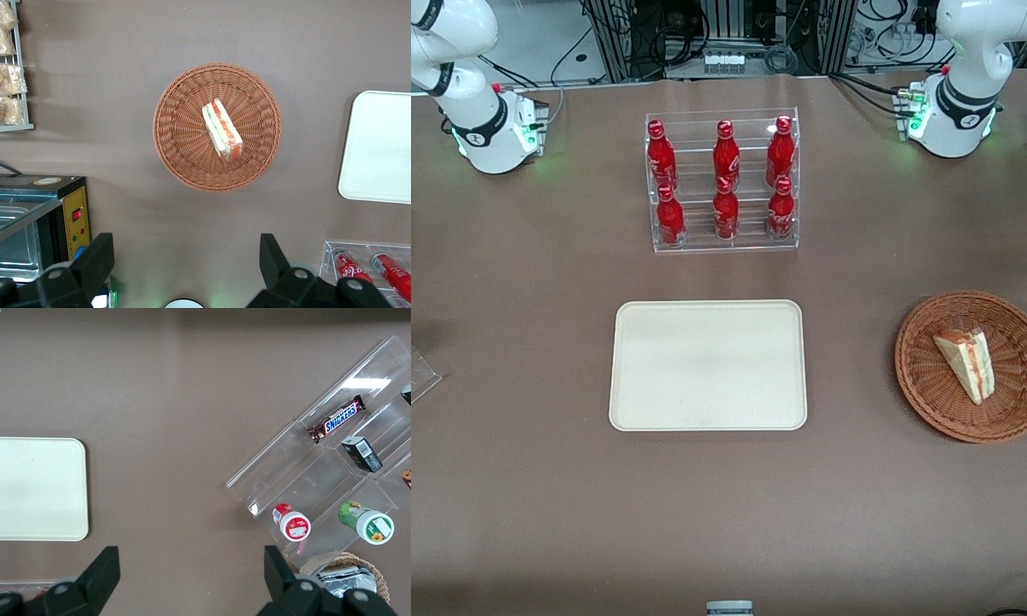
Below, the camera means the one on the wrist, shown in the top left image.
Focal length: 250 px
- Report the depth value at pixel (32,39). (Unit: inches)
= 23.7
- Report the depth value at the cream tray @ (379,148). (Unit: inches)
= 23.5
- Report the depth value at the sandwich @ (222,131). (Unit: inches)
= 20.0
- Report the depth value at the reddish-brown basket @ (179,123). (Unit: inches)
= 24.0
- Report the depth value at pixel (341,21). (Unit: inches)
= 21.6
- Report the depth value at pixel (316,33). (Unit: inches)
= 21.9
